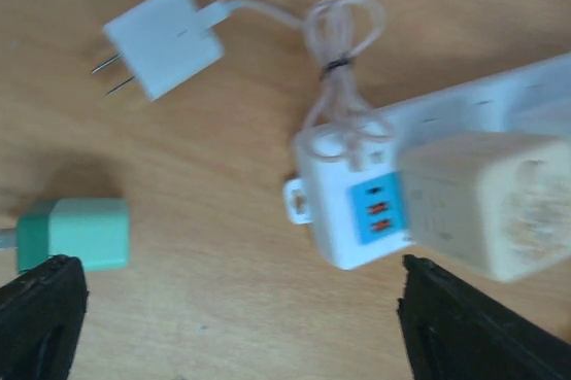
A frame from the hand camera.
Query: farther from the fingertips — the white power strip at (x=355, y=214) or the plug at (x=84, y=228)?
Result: The white power strip
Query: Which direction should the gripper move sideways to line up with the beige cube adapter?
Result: Right
